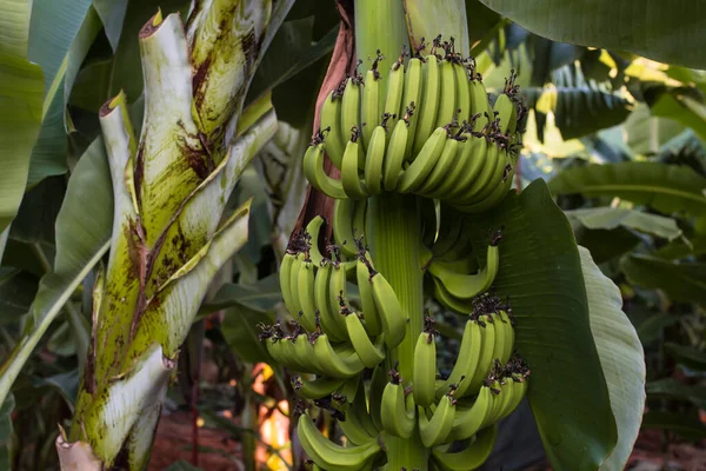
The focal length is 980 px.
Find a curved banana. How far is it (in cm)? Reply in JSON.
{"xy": [427, 104], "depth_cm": 164.3}
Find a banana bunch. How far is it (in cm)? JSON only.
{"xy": [419, 134], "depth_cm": 165.6}
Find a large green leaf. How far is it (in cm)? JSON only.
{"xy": [626, 220], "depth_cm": 361.0}
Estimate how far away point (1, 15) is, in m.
1.835
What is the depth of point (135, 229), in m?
1.891
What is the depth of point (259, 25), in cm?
194.7
